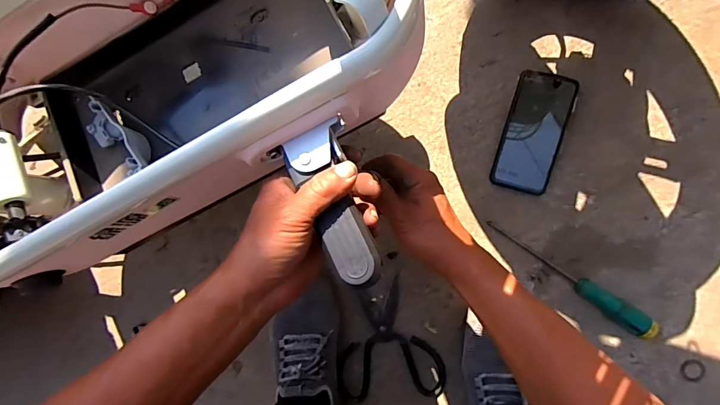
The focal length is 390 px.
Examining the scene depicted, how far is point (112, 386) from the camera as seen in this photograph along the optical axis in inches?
10.77

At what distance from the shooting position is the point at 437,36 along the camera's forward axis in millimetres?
579

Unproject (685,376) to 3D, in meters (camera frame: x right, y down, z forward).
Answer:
(0.451, 0.241, 0.542)

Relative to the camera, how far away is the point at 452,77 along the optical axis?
0.578 m

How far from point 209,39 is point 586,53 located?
508 millimetres

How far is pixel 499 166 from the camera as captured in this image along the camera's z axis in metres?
0.560

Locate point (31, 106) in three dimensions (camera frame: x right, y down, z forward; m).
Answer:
(-0.414, -0.121, 0.494)

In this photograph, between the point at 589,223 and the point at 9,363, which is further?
the point at 9,363

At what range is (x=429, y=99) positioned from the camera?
1.912ft

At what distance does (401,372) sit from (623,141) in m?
0.461

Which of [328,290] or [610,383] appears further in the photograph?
[328,290]

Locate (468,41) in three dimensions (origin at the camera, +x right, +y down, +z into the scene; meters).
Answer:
(0.159, -0.235, 0.572)

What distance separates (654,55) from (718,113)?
4.49 inches

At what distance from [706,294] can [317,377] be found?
0.542m

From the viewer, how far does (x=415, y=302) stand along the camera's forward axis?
584mm

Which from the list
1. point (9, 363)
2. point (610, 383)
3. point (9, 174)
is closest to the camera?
point (610, 383)

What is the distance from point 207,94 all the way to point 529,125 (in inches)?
16.95

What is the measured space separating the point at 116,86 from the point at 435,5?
1.492 ft

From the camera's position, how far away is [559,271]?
561 mm

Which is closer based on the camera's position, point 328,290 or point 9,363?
point 328,290

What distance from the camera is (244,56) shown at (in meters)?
0.473

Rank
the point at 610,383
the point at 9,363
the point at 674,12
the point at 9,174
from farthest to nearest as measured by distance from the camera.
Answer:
the point at 9,363 > the point at 674,12 > the point at 9,174 > the point at 610,383

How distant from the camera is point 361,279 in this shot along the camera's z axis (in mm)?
291
